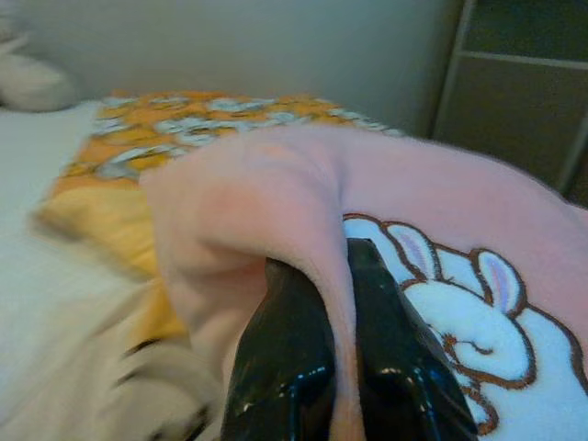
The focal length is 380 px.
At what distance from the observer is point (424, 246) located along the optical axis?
0.115m

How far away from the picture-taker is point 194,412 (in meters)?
0.308

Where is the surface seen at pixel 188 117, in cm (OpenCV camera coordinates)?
(-30.7, -29.7, 104.6)

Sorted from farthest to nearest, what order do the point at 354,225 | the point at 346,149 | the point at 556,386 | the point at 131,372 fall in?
the point at 131,372 → the point at 346,149 → the point at 354,225 → the point at 556,386

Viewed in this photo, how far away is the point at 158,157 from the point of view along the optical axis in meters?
0.766

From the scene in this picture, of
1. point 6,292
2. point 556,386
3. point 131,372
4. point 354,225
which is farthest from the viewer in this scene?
point 6,292

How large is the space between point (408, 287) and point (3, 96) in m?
1.241

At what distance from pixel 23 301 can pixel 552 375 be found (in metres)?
0.472

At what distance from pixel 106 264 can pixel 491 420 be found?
1.445ft

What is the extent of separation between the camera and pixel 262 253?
0.277 feet

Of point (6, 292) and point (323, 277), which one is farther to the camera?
point (6, 292)

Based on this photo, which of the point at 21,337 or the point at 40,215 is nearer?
the point at 21,337

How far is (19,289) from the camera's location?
41.3 centimetres

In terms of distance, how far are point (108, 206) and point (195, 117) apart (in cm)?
63.6

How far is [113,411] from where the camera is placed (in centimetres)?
29.8

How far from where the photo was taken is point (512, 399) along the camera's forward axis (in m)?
0.083

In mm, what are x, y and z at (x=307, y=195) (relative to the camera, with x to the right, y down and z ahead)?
(2, -7, 93)

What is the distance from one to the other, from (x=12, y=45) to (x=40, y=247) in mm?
871

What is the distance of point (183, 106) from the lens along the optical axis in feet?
3.836

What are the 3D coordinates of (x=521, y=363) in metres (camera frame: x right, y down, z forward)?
(0.054, 0.034, 0.090)

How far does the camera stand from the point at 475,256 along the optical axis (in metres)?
0.117

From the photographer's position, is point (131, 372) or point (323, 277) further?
point (131, 372)
